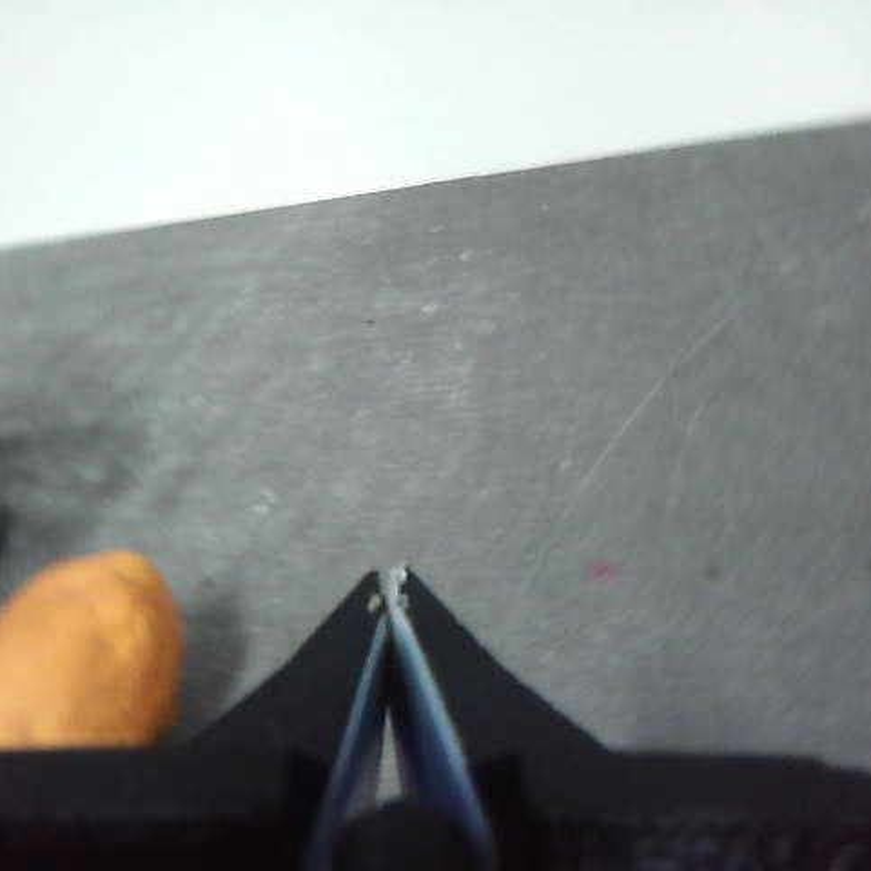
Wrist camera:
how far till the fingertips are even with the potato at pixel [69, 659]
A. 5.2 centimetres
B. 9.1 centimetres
B
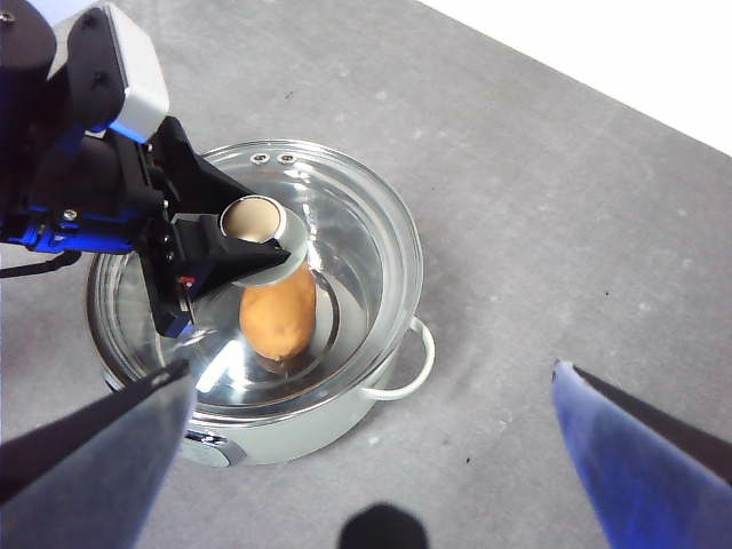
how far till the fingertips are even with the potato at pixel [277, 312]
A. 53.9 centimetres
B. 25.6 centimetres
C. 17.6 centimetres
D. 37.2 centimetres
B
